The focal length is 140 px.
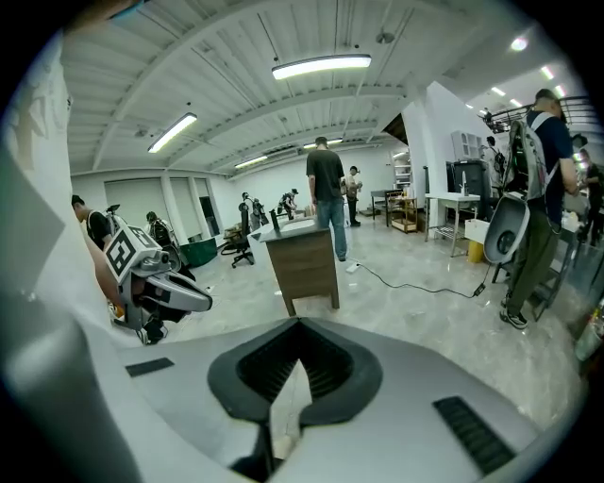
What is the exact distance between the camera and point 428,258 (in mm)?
1518

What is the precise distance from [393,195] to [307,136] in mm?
2759

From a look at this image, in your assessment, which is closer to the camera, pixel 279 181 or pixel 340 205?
pixel 340 205

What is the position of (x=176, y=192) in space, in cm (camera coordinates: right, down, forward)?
(-350.5, -149.8, 308.3)

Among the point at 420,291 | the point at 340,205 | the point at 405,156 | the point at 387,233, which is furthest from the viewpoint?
the point at 405,156

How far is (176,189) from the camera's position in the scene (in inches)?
119.88

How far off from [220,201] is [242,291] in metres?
4.239

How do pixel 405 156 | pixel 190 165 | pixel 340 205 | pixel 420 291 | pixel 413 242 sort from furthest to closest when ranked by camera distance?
1. pixel 405 156
2. pixel 190 165
3. pixel 413 242
4. pixel 340 205
5. pixel 420 291

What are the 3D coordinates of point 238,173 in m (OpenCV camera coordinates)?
(-2.476, -2.837, 4.883)

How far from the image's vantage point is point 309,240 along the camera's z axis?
3.188 feet

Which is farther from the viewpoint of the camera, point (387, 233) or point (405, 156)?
point (405, 156)

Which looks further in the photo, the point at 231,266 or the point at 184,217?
the point at 184,217

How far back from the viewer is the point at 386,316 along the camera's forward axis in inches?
38.17

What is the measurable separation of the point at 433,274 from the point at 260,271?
92.63 inches

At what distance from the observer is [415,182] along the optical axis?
2.469 meters

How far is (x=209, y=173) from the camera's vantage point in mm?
4084

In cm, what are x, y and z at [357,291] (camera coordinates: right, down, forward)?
(54.5, 45.4, 133.1)

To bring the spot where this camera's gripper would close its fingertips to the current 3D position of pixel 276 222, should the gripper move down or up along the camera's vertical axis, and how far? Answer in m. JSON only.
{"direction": "up", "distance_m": 0.272}

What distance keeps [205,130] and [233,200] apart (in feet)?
11.325

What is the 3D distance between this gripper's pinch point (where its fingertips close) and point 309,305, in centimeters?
130.7

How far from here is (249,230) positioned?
2.564 m

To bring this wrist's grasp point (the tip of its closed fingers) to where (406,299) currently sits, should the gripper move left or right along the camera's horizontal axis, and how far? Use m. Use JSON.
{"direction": "right", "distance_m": 0.932}

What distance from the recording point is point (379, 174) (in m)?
4.551

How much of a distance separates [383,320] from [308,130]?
14.676ft

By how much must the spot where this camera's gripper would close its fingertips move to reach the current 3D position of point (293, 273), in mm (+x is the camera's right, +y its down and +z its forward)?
(-56, 148, 950)

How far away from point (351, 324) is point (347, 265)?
3.116 ft

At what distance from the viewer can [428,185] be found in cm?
222.6
